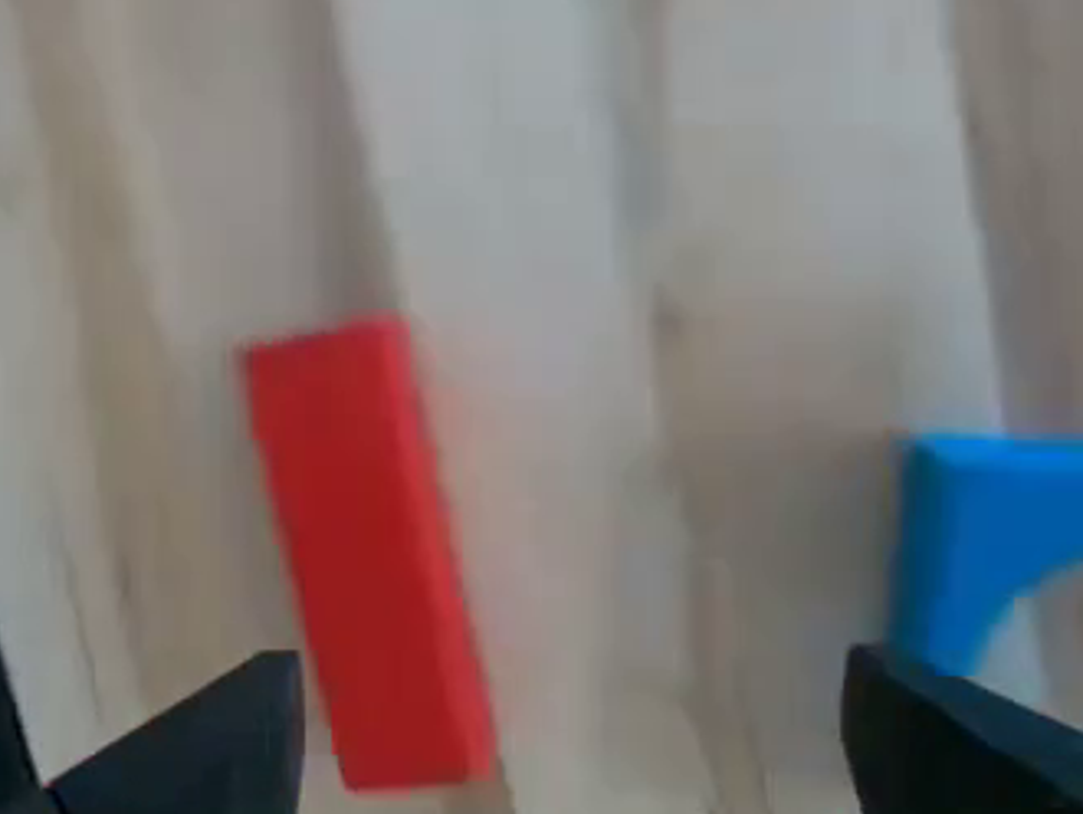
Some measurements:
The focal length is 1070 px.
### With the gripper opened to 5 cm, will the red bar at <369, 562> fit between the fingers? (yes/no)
yes

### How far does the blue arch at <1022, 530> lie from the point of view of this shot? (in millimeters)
134 mm

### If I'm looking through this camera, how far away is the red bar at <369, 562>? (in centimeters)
17.5 cm

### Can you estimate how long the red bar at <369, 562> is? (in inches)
3.1 in

